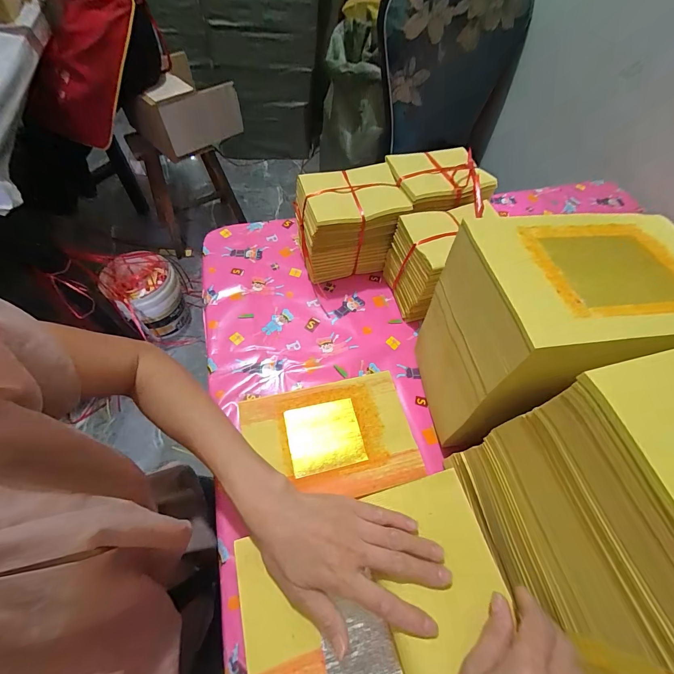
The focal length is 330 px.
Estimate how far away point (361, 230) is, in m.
0.521
